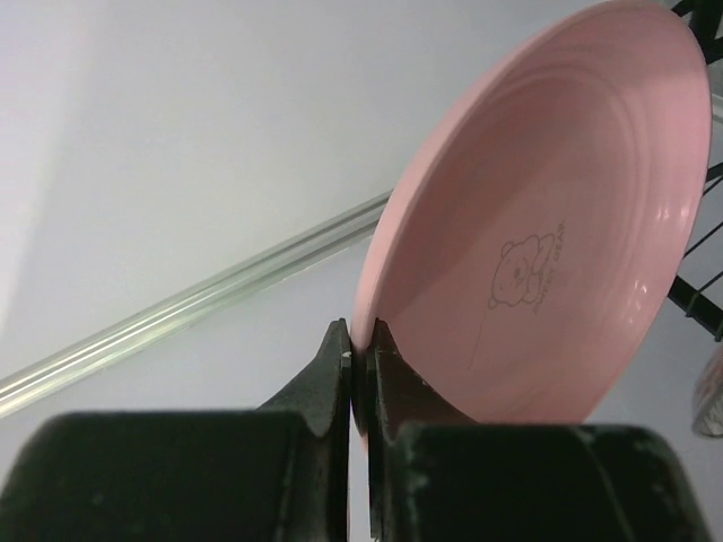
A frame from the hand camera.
<question>Could you tell me how far apart the point at [113, 236] and the point at [371, 293] really are? A rough figure will do.</question>
<answer>46 cm</answer>
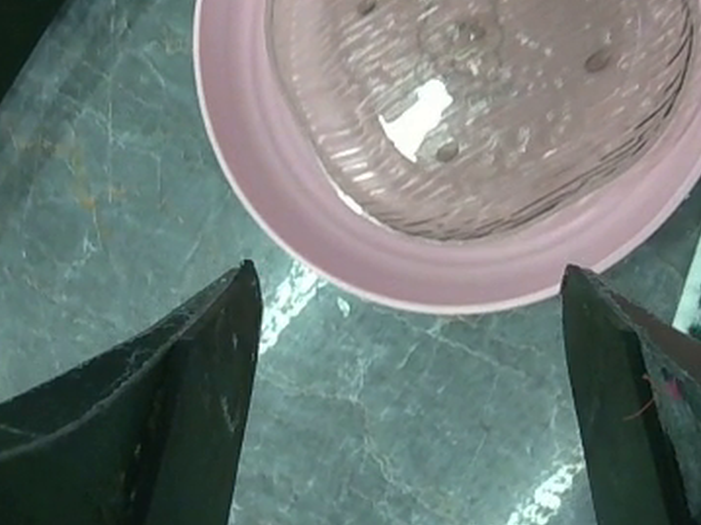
<question>Could you tell me how far apart the point at [463, 520] and the point at [522, 268] really are? A rough figure will do.</question>
<answer>11 cm</answer>
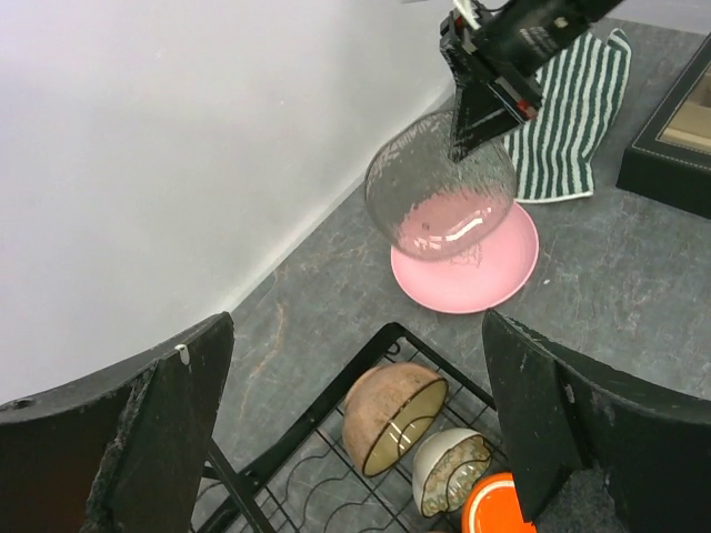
<question>Could you tell me how far apart the point at [511, 293] and the point at [306, 438] really are? A rough figure will do.</question>
<answer>31 cm</answer>
